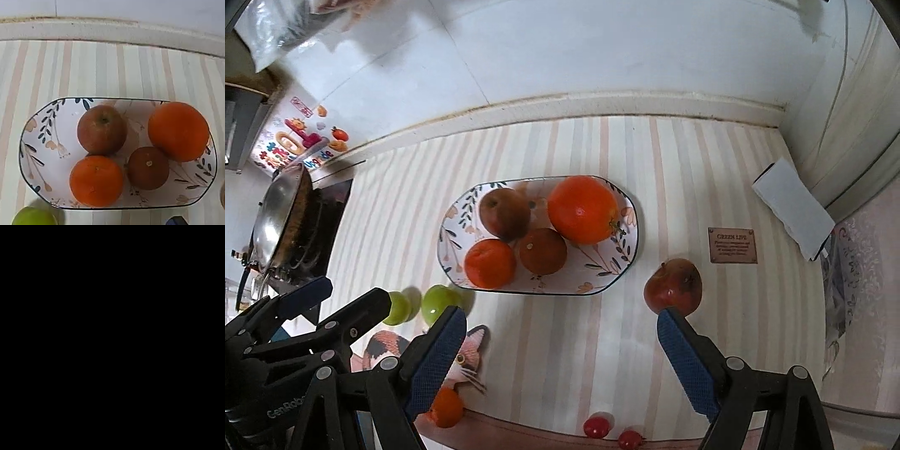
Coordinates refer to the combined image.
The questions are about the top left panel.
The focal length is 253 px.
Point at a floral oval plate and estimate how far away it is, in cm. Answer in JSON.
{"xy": [35, 150], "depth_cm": 34.3}
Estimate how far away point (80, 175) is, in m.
0.29
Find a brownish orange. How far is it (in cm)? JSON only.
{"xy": [147, 167], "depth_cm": 29.1}
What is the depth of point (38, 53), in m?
0.43
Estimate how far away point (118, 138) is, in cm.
30.7
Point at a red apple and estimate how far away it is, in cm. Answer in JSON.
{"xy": [102, 130], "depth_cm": 30.0}
